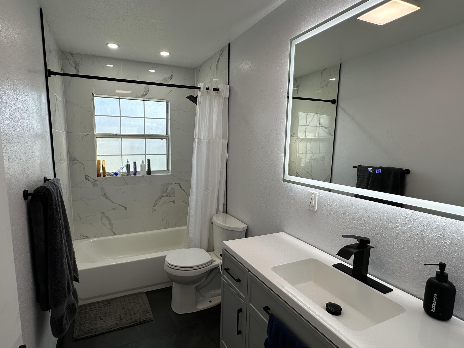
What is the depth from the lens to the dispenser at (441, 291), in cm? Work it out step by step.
Edge pixels: (441, 262), (438, 319)
Real span across the line of sight ≈ 21.1 cm
Apparent span = √((441 - 438)² + (319 - 262)²) = 57 px
Focal length ≈ 250 px
Distance from the camera = focal length · real span / apparent span = 250 · 21.1 / 57 = 92.5 cm
